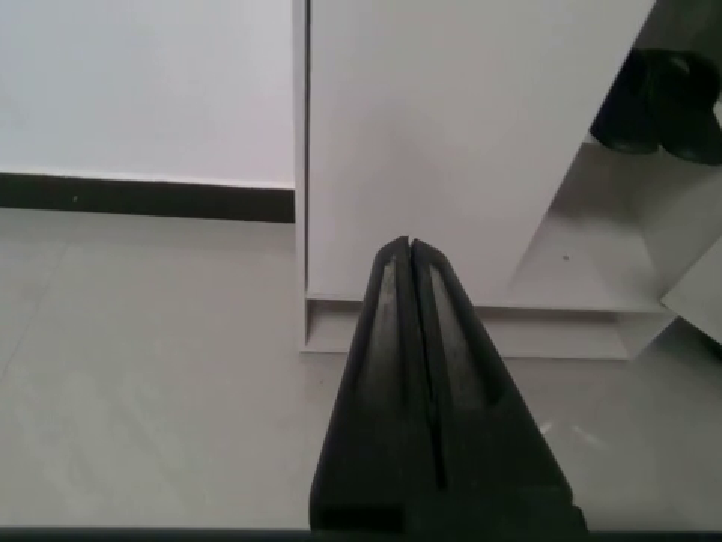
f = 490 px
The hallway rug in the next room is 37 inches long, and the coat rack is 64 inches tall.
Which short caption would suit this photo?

Gripper facing a white cabinet

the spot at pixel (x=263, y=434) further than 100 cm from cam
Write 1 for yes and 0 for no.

0

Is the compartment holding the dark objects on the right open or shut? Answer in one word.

Open

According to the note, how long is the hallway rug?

37 inches

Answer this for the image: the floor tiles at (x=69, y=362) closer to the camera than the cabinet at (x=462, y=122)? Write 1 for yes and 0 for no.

0

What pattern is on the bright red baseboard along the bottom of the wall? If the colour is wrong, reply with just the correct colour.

Black

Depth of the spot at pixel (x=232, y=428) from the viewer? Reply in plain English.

That's 66.6 cm.

